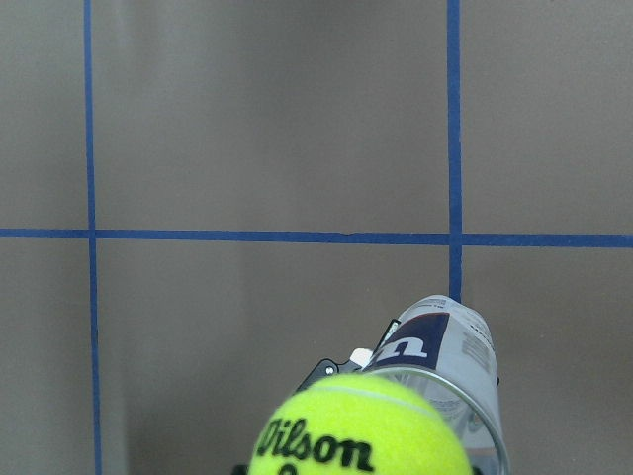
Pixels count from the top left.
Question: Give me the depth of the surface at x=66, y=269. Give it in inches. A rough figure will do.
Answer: 21 inches

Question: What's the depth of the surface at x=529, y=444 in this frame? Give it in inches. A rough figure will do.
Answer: 15 inches

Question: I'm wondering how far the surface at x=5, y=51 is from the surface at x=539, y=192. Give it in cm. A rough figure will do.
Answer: 62 centimeters

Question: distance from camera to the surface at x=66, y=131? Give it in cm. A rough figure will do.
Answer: 52 centimeters

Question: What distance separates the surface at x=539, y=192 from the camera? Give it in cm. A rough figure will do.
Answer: 36 centimeters

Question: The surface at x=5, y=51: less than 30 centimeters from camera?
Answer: No

